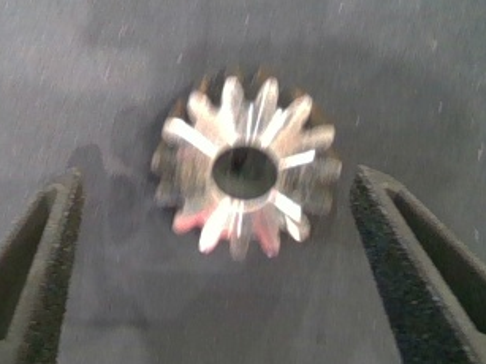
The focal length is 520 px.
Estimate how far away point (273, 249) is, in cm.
12.0
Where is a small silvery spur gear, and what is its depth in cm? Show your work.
Pixel: (231, 189)
Opposite edges: (159, 146), (331, 189)
Apparent size = √((331 − 159)² + (189 − 146)²) = 177 px
True size ≈ 4.1 cm
Distance from the camera = focal length × true size / apparent size = 520 × 4.1 / 177 = 12.0 cm
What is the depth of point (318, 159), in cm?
11.5
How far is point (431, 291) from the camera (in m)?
0.083
